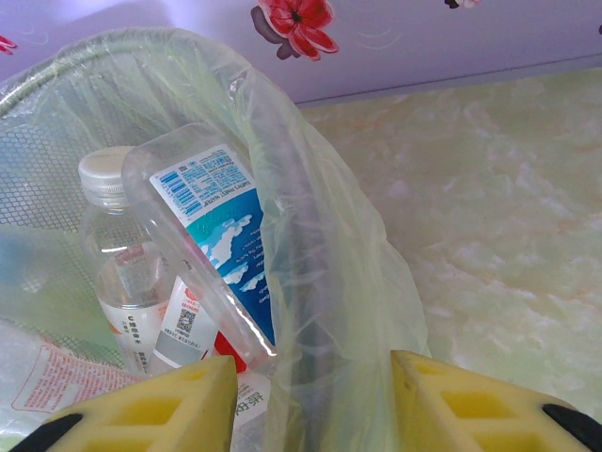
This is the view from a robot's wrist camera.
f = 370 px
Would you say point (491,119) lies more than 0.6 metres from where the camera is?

Nope

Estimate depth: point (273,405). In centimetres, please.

7.6

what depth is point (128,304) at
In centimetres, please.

22.9

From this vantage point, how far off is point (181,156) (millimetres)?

168

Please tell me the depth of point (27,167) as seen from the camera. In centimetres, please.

20.5

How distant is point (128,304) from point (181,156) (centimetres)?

11.5

